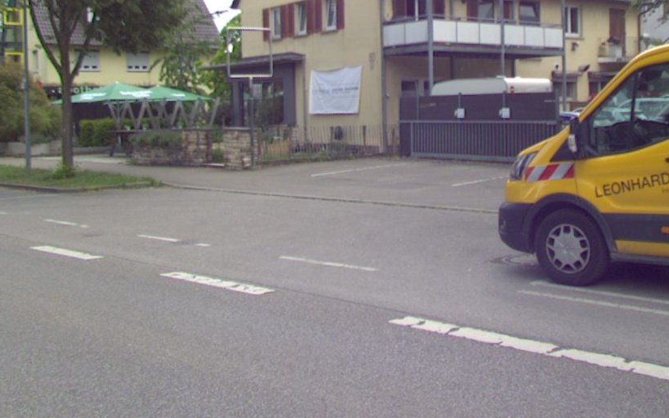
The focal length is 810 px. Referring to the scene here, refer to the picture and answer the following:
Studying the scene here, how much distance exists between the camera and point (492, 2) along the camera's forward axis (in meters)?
32.4

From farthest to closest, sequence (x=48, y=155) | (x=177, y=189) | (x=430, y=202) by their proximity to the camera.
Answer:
(x=48, y=155)
(x=177, y=189)
(x=430, y=202)

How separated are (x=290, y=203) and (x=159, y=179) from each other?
7.42 m

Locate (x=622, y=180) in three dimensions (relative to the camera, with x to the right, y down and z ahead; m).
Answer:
(2.50, -0.24, 6.85)

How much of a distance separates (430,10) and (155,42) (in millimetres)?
11703

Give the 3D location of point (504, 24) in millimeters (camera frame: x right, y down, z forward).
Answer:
(6185, -6491, 28524)

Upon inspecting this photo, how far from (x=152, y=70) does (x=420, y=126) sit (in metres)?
27.4

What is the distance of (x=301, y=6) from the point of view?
32.6m

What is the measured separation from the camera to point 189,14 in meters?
20.5

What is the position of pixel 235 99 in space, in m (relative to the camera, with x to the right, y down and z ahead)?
(-4.47, -4.85, 36.85)

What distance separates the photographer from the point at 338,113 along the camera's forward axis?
30438 mm

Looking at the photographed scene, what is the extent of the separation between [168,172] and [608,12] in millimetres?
22062

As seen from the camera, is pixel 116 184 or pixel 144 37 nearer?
pixel 116 184

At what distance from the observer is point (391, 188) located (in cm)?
1770

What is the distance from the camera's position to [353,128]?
29850mm

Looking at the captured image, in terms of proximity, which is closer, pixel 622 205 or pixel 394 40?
pixel 622 205

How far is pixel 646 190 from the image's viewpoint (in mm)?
6675

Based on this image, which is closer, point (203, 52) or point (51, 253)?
point (51, 253)

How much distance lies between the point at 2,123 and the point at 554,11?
964 inches

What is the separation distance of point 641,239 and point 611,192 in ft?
1.49

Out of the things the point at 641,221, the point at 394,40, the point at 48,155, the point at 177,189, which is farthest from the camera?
the point at 48,155

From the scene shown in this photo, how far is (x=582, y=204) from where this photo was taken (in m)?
7.06

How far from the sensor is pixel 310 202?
54.2 feet
